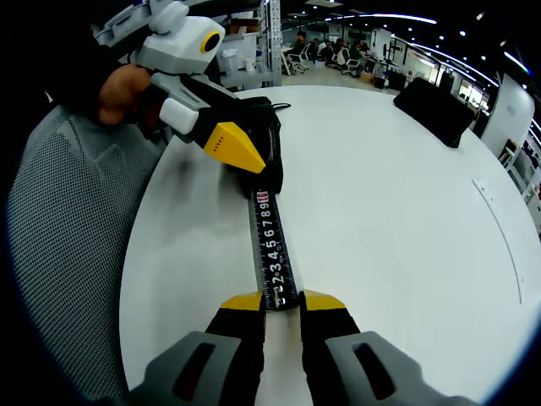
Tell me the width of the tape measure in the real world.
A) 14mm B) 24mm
B) 24mm

